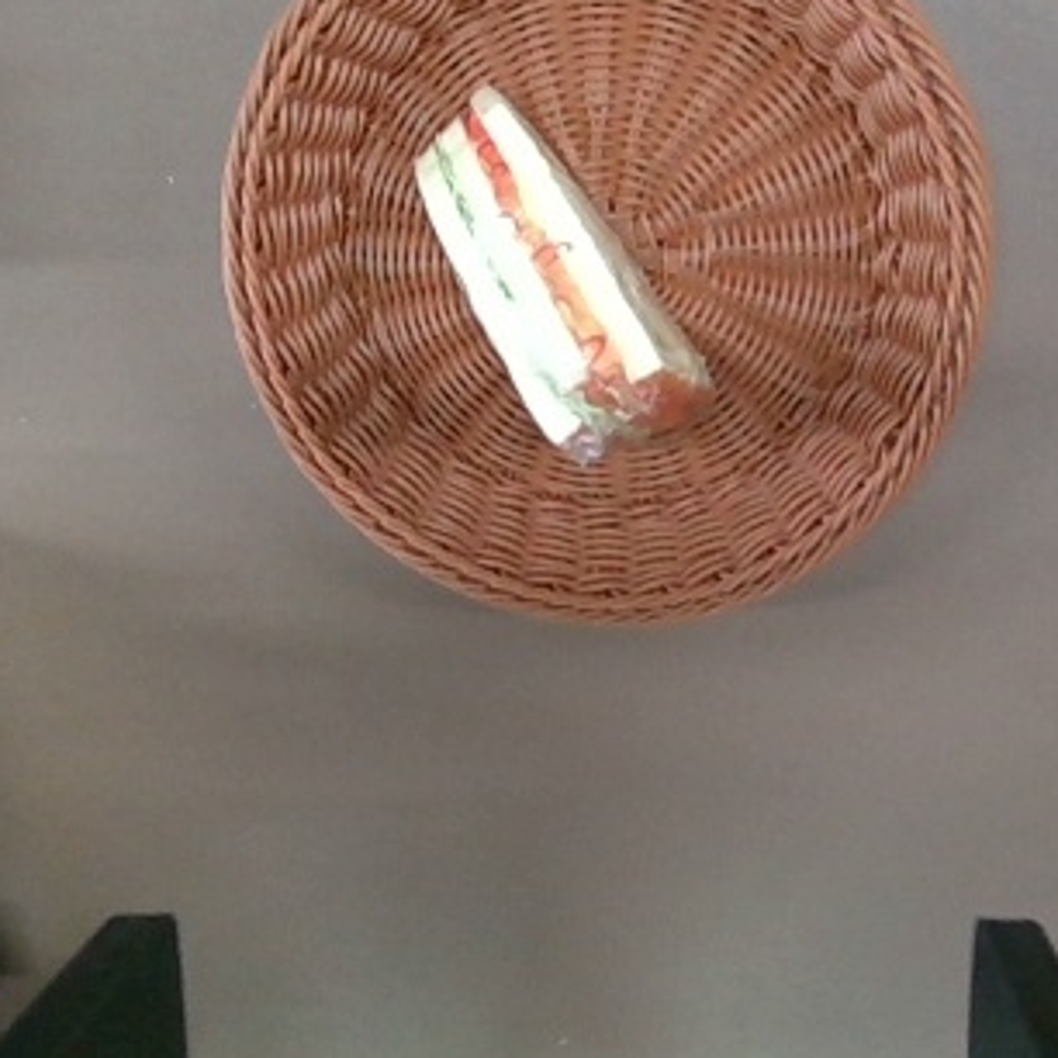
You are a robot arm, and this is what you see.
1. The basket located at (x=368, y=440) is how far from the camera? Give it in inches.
22.0 inches
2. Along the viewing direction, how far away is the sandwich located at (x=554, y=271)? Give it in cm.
47.4 centimetres
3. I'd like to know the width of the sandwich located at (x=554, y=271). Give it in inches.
2.2 inches
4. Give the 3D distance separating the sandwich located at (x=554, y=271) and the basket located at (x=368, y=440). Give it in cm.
13.2 centimetres
